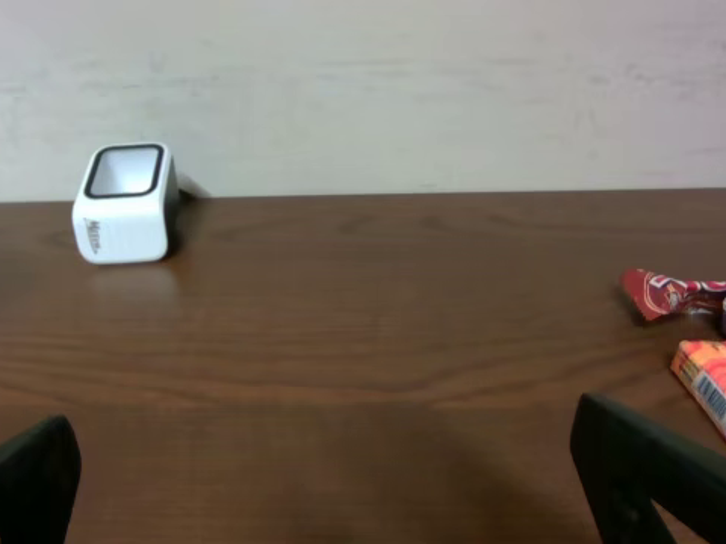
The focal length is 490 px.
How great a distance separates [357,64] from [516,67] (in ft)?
0.564

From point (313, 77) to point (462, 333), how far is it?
331mm

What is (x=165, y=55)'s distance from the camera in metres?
0.518

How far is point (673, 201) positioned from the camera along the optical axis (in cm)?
60.4

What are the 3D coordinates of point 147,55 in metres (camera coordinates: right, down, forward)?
(-0.238, -0.240, 0.517)

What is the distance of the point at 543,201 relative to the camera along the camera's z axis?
0.604 m

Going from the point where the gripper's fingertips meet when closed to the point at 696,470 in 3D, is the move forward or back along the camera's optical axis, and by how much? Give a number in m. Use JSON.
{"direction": "back", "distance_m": 0.024}

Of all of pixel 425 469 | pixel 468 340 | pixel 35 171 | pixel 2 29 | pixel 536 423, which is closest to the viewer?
pixel 425 469

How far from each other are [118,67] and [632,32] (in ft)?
1.819

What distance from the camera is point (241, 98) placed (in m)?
0.548

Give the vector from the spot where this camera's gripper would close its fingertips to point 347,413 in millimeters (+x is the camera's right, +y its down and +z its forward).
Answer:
(-1, 56, 222)

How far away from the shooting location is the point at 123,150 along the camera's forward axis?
0.495 meters

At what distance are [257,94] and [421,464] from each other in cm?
43.4

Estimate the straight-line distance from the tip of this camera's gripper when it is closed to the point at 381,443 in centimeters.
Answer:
21.5

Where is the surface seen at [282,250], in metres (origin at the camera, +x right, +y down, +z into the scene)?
(-0.083, -0.022, 0.497)

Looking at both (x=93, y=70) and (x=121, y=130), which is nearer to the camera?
(x=93, y=70)

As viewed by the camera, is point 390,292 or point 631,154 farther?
point 631,154

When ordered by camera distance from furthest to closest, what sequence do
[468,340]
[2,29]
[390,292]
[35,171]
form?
[35,171]
[2,29]
[390,292]
[468,340]

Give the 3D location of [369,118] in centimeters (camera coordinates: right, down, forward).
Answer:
(0.7, -17.6, 56.7)

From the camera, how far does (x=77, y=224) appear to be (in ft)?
1.433

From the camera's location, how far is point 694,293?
0.382 m

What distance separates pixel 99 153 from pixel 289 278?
0.823 feet

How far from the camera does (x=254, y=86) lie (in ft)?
1.778

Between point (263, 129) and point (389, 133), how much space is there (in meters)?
0.147

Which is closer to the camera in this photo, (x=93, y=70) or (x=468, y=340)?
(x=468, y=340)

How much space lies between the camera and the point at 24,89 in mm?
528

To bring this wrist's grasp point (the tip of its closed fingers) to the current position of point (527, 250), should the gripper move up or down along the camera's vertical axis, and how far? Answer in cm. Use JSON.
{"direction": "up", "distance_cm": 5.6}
